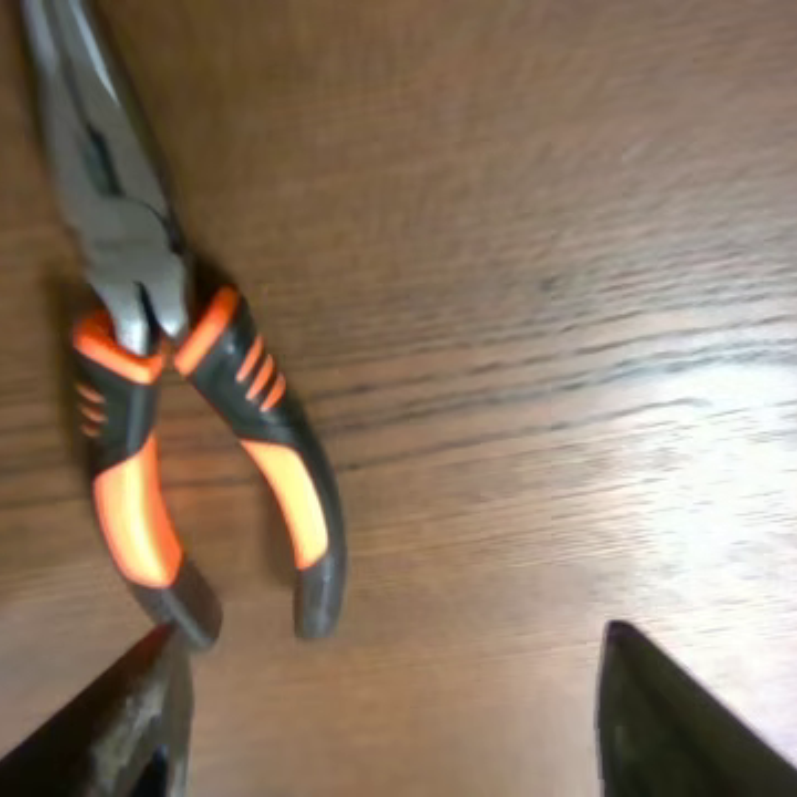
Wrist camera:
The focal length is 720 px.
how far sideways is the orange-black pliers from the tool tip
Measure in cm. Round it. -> left by 5 centimetres
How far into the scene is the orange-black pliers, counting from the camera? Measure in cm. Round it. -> 14 centimetres
